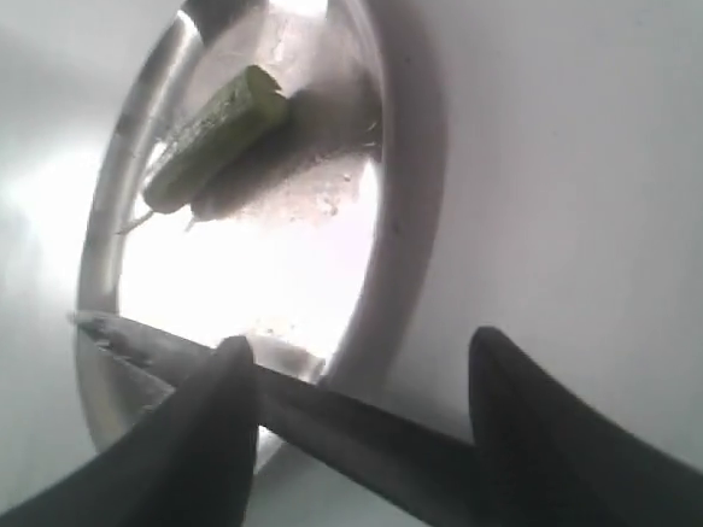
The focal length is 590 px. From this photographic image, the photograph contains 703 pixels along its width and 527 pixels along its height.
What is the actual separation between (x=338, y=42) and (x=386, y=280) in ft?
0.397

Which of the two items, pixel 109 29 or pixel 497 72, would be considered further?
pixel 109 29

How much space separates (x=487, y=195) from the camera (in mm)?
193

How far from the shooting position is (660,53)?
163mm

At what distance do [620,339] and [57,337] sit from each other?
0.387m

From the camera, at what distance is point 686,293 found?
0.149 metres

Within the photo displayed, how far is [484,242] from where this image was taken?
0.624ft

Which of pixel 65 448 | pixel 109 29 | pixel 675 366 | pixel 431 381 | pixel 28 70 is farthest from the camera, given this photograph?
pixel 28 70

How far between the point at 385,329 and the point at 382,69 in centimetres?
10.7

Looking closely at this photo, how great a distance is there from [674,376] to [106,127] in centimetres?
43.2

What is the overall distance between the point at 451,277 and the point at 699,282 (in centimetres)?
7.1

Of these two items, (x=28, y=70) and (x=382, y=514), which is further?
(x=28, y=70)

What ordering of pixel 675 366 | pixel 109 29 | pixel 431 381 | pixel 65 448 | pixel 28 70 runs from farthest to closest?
pixel 28 70 > pixel 109 29 > pixel 65 448 > pixel 431 381 > pixel 675 366

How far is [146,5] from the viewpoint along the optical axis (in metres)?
0.457

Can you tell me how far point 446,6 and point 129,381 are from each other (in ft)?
0.754

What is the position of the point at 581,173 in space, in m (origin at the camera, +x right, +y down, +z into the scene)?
(0.066, -0.026, 0.172)

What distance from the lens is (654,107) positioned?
0.162 meters

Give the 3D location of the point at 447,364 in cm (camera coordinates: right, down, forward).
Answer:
(3.1, 3.2, 19.1)

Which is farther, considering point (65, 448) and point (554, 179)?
point (65, 448)

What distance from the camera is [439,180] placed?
208 millimetres

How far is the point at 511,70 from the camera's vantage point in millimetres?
196

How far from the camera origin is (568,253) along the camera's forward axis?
17.0cm

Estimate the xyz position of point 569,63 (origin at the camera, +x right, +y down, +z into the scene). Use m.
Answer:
(0.067, -0.061, 0.182)
